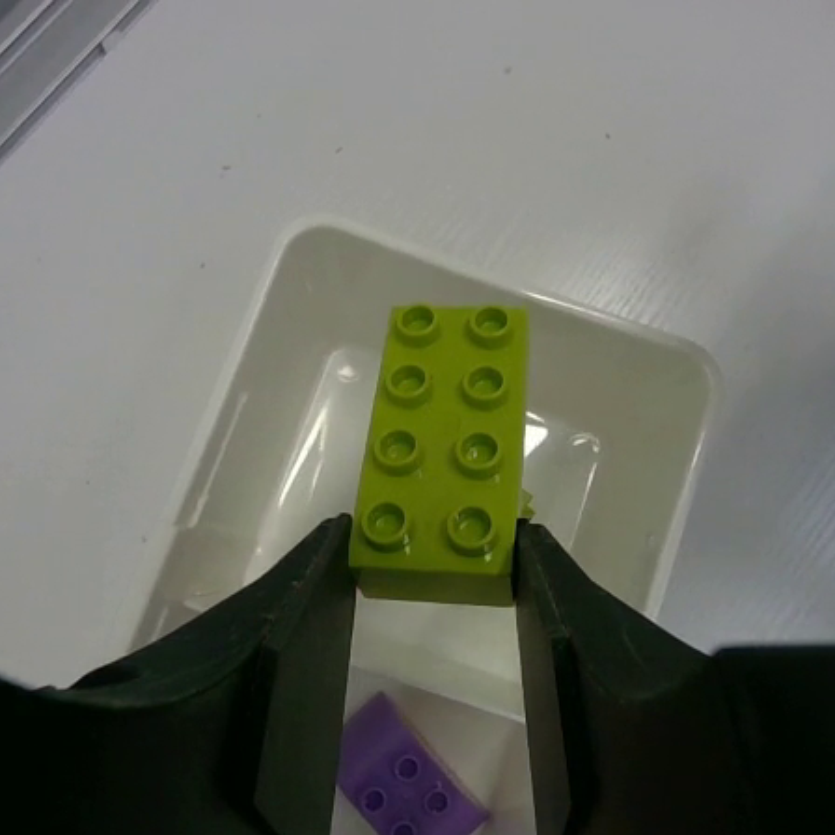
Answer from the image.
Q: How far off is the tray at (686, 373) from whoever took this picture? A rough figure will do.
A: 9 in
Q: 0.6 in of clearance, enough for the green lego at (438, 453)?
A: No
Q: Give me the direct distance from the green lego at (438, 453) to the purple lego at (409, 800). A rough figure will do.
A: 7 in
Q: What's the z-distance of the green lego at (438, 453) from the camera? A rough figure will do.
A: 6 in
